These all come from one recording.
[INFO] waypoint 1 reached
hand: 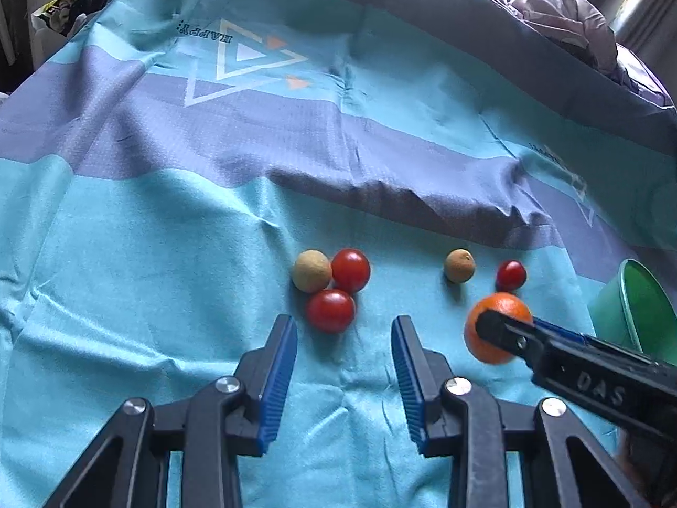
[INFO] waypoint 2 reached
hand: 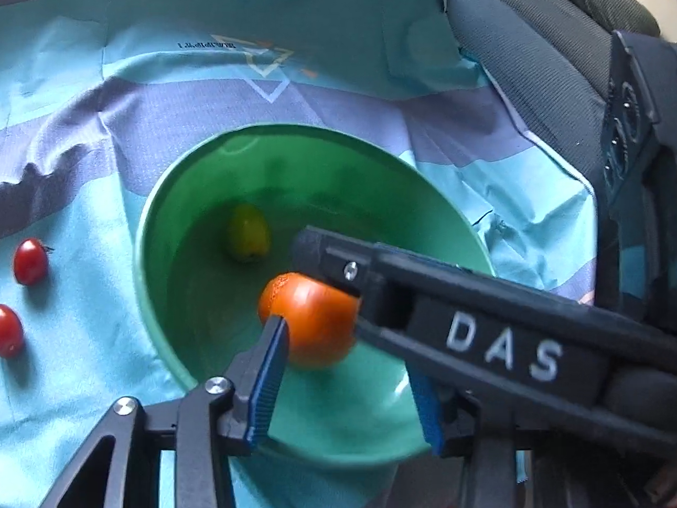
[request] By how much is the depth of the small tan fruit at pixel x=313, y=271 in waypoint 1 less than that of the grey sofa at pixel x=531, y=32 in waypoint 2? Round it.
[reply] 38 centimeters
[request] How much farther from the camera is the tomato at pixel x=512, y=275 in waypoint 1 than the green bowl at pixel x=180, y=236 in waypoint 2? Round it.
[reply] 9 centimeters
